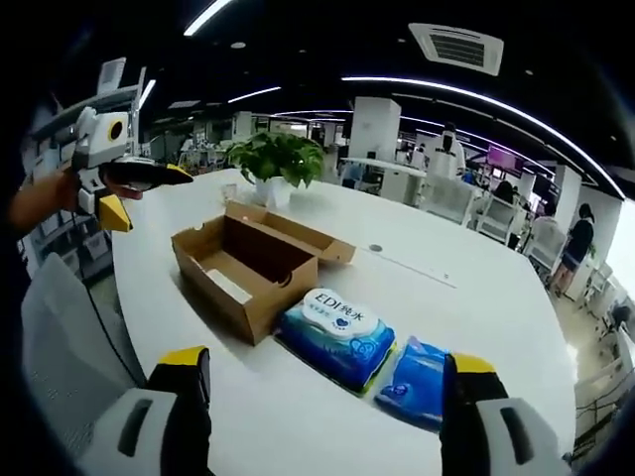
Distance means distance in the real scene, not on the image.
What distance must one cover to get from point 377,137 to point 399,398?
18.122ft

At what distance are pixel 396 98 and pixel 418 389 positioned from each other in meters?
6.212

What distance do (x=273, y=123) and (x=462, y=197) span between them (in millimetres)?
6165

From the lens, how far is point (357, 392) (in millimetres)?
233

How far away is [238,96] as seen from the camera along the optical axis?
441.9cm

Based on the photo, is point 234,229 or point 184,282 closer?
point 184,282

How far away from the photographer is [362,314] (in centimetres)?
26.9

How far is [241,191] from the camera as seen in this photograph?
981mm

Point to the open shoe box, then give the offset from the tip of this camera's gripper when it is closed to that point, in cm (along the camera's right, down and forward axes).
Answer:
(248, 264), offset (-18.8, -3.7, 32.2)

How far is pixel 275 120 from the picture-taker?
18.090ft

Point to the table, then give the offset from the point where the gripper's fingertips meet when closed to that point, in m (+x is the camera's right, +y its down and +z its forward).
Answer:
[476,288], offset (0.390, 0.030, 0.326)

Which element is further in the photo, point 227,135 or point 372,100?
point 227,135

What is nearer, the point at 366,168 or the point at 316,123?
the point at 366,168

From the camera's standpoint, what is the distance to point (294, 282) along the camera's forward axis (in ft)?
1.007

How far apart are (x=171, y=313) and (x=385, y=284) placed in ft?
1.449

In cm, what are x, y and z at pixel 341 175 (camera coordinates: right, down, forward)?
(32.3, -175.4, 427.9)

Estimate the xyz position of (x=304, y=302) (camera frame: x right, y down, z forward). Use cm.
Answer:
(-3.2, 6.5, 28.6)

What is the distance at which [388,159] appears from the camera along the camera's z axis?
15.735ft

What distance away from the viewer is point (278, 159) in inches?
25.92
